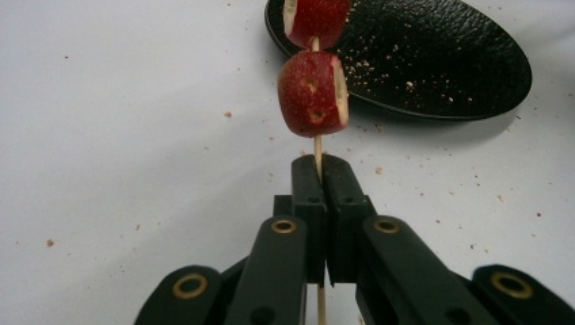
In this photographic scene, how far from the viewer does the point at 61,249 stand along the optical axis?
0.125m

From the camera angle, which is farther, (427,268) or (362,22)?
(362,22)

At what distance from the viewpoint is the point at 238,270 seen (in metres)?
0.069

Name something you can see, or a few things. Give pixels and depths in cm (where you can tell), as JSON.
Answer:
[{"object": "black round plate", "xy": [440, 61], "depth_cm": 23.6}, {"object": "thin wooden skewer", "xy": [316, 145]}]

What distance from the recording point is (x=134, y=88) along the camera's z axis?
0.189 m

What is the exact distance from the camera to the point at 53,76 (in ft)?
0.614

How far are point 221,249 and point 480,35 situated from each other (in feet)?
0.910

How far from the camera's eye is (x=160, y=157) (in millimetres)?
159

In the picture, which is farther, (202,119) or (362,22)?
(362,22)

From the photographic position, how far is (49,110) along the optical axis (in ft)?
0.558

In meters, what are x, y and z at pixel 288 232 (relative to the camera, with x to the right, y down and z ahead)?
(0.000, 0.016, 0.069)

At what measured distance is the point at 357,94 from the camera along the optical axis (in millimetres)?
175

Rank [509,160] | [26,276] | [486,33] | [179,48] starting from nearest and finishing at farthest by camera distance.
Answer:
[26,276] → [509,160] → [179,48] → [486,33]

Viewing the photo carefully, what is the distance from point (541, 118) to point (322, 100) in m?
0.232

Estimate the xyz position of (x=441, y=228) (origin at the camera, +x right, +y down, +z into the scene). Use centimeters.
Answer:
(8.0, 3.4, 15.3)

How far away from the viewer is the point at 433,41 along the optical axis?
25.5 cm

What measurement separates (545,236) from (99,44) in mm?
308

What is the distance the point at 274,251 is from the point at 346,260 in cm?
2.4
